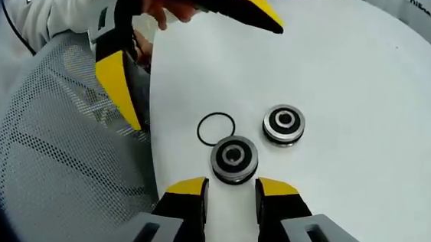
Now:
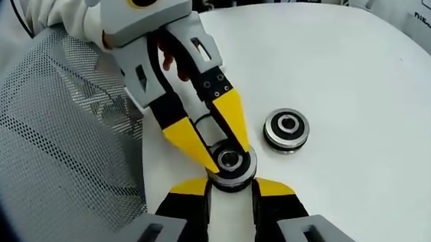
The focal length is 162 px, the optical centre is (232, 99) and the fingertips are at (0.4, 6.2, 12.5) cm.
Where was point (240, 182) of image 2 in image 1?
[242, 175]
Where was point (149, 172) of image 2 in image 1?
[159, 170]
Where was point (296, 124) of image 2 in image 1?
[292, 119]
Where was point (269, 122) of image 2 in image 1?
[267, 118]
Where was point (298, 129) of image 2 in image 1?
[295, 123]
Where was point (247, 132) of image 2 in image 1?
[248, 128]
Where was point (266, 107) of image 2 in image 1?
[263, 103]
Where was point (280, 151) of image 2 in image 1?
[279, 144]
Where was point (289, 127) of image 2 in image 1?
[286, 122]
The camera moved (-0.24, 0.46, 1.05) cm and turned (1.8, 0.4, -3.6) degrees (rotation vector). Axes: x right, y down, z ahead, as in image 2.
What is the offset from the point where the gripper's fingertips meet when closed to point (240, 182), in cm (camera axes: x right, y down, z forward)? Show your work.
Match in image 1: (242, 175)
Lens distortion: small
Corrected for the turn = (242, 175) rotated by (-1.8, -0.4, 3.6) degrees = (236, 182)
Parallax in x = 236 - 240 = -4 px, too small to triangulate
Depth by eye ≈ 10.9 cm
Right of the camera ≈ 0.6 cm
Down from the camera ≈ 6.2 cm
From the fingertips = (right, down, depth) - fingertips = (0.6, 6.2, 10.9) - (0.4, 6.2, 12.5) = (0.2, 0.0, -1.6) cm
Between the fingers? yes
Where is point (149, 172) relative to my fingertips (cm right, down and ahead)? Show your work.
Match in image 1: (159, 170)
Lens distortion: too large to triangulate
Depth by eye ≈ 13.2 cm
Right of the camera ≈ -8.1 cm
Down from the camera ≈ 7.2 cm
From the fingertips = (right, down, depth) - fingertips = (-8.1, 7.2, 13.2) - (0.4, 6.2, 12.5) = (-8.5, 1.0, 0.7) cm
Between the fingers? no
